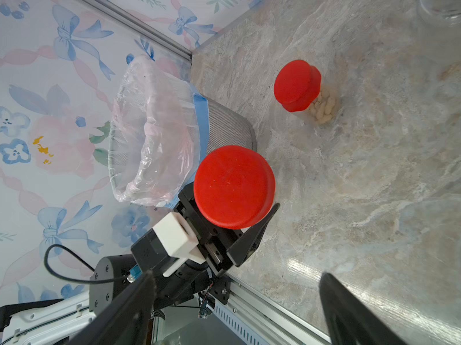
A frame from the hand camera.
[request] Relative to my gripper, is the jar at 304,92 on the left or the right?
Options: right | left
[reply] right
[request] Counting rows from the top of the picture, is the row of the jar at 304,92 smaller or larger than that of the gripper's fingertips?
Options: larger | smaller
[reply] smaller
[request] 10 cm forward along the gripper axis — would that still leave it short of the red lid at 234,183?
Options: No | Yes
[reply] No
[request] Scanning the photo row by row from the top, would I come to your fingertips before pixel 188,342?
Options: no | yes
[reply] yes
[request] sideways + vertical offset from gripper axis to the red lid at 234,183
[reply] Left by 0.5 cm; up by 1.2 cm.
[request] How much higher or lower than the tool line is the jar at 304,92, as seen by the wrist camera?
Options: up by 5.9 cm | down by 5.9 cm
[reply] up by 5.9 cm
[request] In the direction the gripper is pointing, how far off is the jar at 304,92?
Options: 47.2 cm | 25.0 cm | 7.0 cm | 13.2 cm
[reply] 25.0 cm
